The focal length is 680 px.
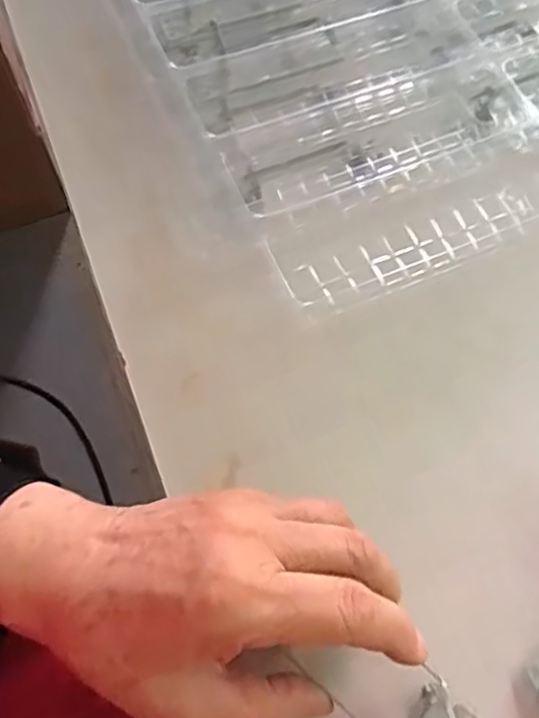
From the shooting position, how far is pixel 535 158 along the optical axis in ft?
1.24

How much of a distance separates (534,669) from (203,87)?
35.1 cm

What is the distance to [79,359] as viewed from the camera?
1.30m

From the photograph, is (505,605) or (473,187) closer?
(505,605)

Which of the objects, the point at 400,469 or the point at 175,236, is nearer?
the point at 400,469

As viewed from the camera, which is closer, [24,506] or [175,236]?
[24,506]

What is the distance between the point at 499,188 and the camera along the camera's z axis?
1.221ft

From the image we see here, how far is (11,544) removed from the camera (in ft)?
0.90

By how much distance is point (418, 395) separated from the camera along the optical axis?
0.35 m

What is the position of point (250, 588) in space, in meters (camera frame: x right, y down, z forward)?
(-0.006, 0.082, 0.248)

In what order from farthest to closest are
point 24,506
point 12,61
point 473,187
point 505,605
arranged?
point 12,61
point 473,187
point 505,605
point 24,506

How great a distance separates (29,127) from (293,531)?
3.356 ft

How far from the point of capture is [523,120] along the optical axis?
0.39 m

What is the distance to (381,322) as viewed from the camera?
0.35m

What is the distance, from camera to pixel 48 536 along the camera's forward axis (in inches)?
10.95

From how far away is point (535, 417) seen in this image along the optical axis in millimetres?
352

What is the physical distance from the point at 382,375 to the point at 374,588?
0.388 feet

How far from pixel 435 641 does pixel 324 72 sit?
1.058 ft

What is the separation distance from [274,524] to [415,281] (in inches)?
6.10

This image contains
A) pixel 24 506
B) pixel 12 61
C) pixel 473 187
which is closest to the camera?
pixel 24 506

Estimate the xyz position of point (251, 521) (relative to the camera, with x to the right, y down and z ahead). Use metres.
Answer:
(-0.006, 0.064, 0.272)

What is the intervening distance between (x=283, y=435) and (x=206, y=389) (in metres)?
0.05

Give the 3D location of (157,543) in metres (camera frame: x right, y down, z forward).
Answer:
(-0.042, 0.071, 0.268)
